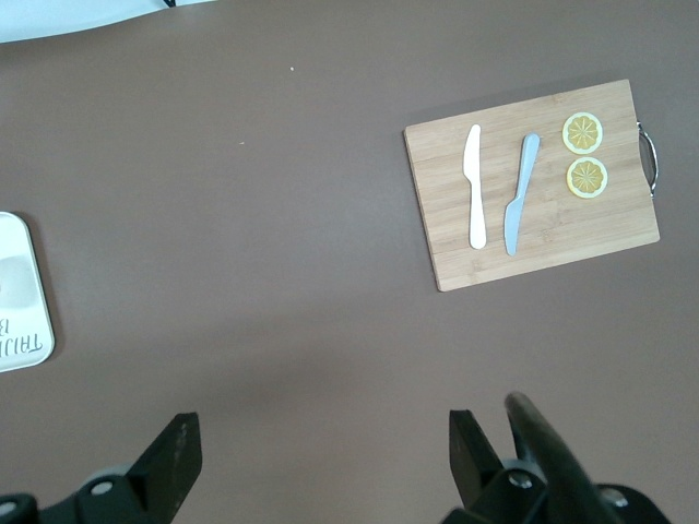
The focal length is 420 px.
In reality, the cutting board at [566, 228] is thirteen inches wide.
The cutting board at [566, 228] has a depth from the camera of twenty-three inches.
